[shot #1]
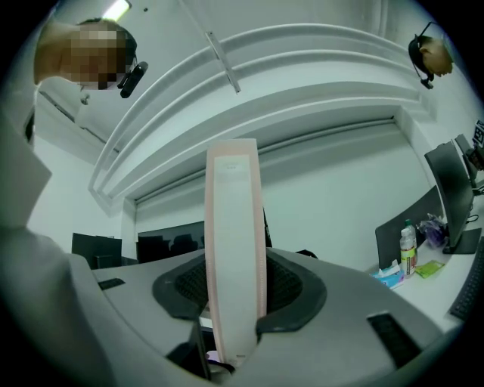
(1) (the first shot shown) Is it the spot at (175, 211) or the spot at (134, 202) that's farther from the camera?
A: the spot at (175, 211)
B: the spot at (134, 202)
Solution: B
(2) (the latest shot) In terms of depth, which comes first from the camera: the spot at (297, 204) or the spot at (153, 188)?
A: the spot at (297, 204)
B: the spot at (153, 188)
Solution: A
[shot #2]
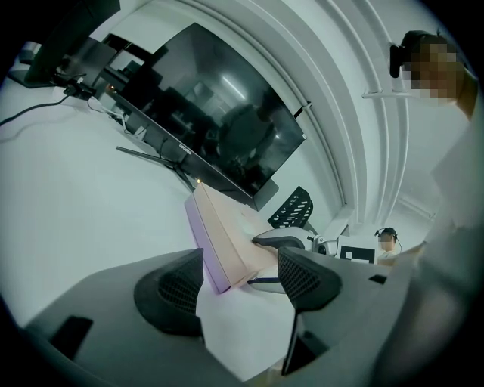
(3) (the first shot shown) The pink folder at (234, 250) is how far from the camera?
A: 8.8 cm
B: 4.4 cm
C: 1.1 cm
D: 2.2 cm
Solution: A
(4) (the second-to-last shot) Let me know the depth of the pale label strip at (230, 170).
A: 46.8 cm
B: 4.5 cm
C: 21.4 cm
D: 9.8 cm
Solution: D
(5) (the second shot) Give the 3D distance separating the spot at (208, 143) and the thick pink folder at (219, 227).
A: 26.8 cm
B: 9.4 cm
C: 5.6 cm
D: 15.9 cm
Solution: A
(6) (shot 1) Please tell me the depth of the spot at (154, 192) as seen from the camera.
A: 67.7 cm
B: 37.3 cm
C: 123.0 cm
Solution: C
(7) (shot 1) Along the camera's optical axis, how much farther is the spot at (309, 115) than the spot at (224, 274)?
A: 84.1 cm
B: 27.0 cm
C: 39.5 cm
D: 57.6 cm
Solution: D
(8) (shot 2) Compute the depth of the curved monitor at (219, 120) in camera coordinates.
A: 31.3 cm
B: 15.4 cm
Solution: A
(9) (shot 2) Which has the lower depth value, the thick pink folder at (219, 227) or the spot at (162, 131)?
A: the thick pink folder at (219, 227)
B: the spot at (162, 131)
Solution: A
